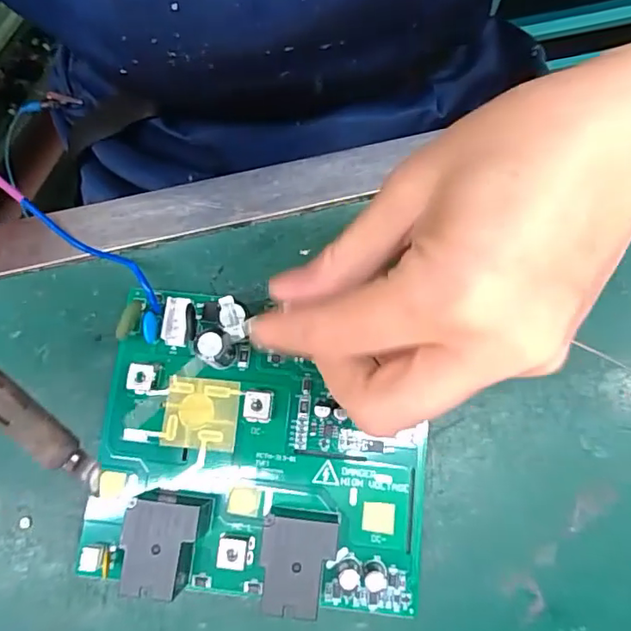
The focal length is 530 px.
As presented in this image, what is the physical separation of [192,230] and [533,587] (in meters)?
0.198

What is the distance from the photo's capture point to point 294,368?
0.729ft

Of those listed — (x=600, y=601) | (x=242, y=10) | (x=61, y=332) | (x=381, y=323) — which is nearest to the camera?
(x=381, y=323)

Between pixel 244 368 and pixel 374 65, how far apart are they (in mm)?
178

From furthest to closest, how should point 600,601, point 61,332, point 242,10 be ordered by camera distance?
point 61,332, point 600,601, point 242,10

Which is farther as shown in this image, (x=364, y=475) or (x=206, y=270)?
(x=206, y=270)

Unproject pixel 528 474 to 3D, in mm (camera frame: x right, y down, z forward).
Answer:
(85, 63, 216)

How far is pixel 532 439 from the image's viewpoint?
0.720 ft

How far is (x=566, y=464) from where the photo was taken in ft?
0.713

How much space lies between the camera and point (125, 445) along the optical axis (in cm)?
21.6

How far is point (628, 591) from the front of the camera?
20.6 cm

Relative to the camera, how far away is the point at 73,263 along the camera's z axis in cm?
23.6

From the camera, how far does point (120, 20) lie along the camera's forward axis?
17.8 centimetres

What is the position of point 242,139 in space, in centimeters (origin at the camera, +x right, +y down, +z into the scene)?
(-4.7, -11.3, 33.8)

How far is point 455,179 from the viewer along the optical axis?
0.461 feet

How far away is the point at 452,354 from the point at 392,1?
0.162 meters

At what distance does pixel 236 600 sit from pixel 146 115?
0.284 metres

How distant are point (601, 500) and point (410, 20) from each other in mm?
222

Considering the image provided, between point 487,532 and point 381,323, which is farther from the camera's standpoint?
point 487,532

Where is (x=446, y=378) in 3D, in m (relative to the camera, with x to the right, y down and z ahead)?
(0.034, 0.016, 0.141)

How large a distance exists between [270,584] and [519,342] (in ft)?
0.401

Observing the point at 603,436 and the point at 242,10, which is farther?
the point at 603,436

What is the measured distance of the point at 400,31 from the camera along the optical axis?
9.84 inches
